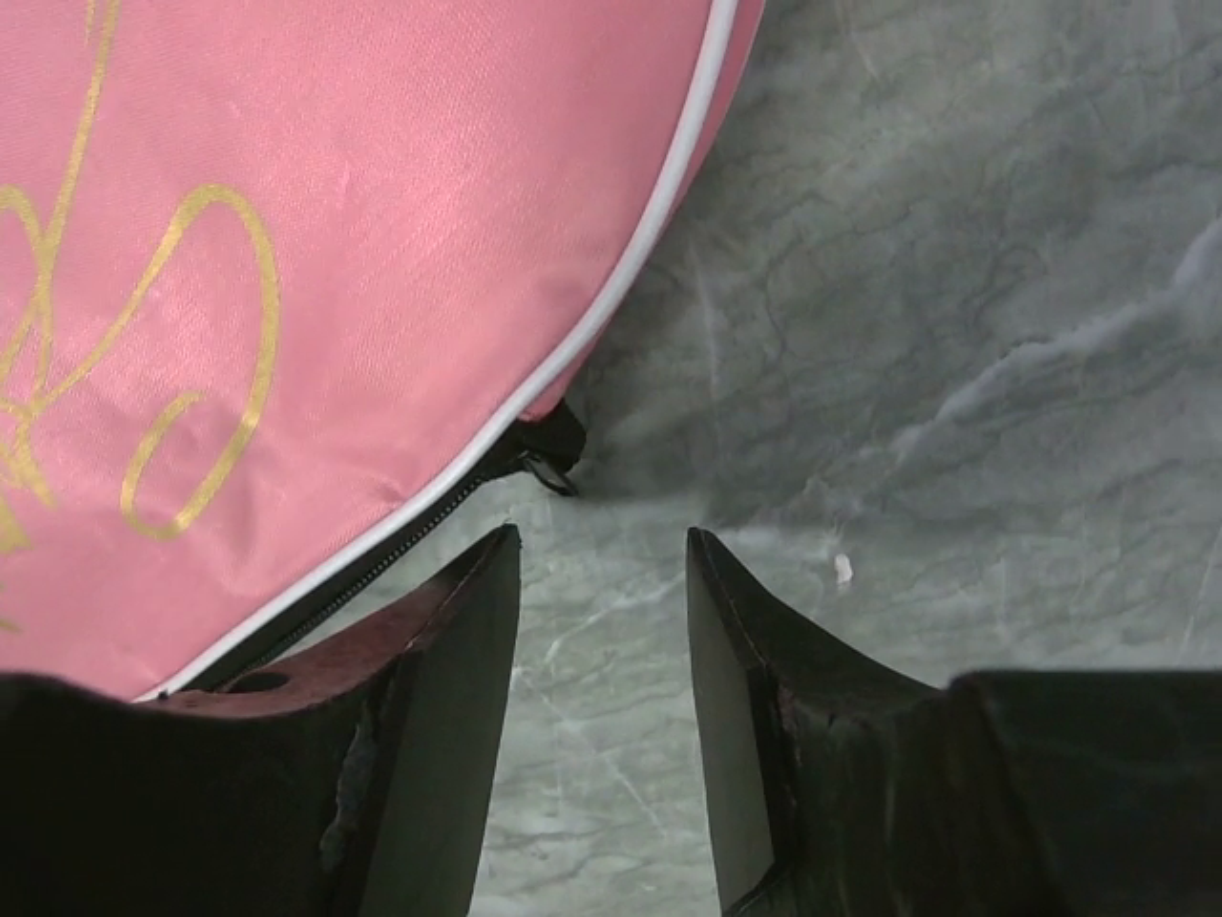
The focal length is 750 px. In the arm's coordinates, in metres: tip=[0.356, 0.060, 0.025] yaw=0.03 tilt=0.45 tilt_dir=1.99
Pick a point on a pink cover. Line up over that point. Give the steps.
Pink cover: at (312, 234)
Going straight down, the gripper lands at: (612, 514)
Gap right in the picture ≈ -0.043 m
Gap up in the picture ≈ 0.062 m
Picture right, in the arm's axes = (cos(yaw), sin(yaw)) = (cos(0.03), sin(0.03)) = (1.000, 0.030)
Picture up, in the arm's axes = (-sin(yaw), cos(yaw)) = (-0.030, 1.000)
Move = gap right * picture right + gap up * picture up = -0.043 * (1.000, 0.030) + 0.062 * (-0.030, 1.000) = (-0.045, 0.061) m
Goal = tip + move = (0.356, 0.060) + (-0.045, 0.061) = (0.311, 0.121) m
Distance to move = sqrt((-0.045)^2 + 0.061^2) = 0.076 m
Lined up before moving (within 0.02 m)? 0.076 >= 0.02, so no
